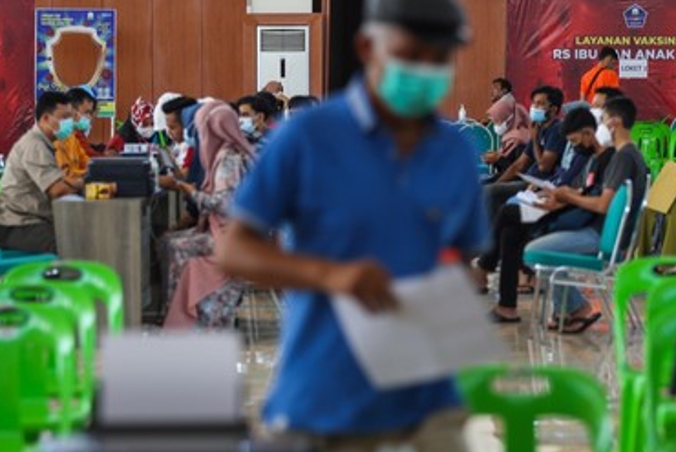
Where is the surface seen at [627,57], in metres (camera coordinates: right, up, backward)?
(3.24, 1.88, -23.78)

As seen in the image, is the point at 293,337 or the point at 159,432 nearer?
the point at 159,432

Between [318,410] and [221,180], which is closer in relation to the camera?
[318,410]

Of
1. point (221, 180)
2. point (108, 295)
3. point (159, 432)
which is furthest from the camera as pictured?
point (221, 180)

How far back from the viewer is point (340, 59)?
24.6 meters

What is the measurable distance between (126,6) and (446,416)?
20.7 meters

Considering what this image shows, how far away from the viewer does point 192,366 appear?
305 cm

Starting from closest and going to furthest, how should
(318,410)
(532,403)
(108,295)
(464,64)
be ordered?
1. (318,410)
2. (532,403)
3. (108,295)
4. (464,64)

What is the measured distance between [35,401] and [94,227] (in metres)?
4.73

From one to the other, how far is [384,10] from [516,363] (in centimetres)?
651

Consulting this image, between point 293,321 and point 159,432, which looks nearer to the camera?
point 159,432

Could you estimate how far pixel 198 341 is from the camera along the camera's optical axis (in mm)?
3073

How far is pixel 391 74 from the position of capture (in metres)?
3.62

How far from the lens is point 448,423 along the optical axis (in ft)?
12.0

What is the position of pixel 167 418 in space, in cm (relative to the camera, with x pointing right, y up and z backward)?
(-24, -27, -304)

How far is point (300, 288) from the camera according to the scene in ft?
11.7

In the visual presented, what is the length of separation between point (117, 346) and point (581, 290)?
8.86 meters

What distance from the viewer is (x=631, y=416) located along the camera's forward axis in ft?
21.3

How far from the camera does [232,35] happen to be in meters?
24.1

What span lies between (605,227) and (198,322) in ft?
6.82

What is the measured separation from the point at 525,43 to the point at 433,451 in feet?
66.7

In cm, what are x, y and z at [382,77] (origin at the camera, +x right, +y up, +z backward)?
(8, 25, -364)

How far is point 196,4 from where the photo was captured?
2401 centimetres
